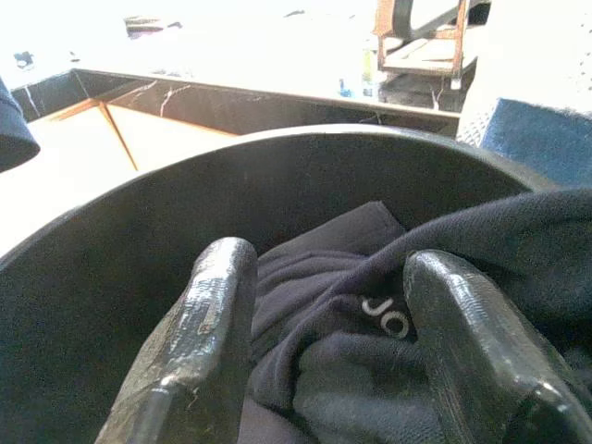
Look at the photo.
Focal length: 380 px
I'd like to know the distance between the point at x=301, y=21 and the dark clothes near x=369, y=351. Answer in cm. Answer in a sentence. The actual distance between the point at x=301, y=21 and the dark clothes near x=369, y=351 is close to 94.2 cm.
How much more distant than the point at x=461, y=413 is the dark clothes near x=369, y=351? Answer in cm. Answer in a sentence. The depth offset of the dark clothes near x=369, y=351 relative to the point at x=461, y=413 is 4.1 cm.
the point at x=178, y=145 vs the point at x=228, y=166, which is further away
Answer in a sentence. Given the point at x=178, y=145 and the point at x=228, y=166, the farther one from the lens is the point at x=178, y=145.
Report the point-to-point distance between the point at x=228, y=166 and the point at x=178, y=145. Answer in cm. Answer in a sentence. The point at x=228, y=166 and the point at x=178, y=145 are 69.8 cm apart.
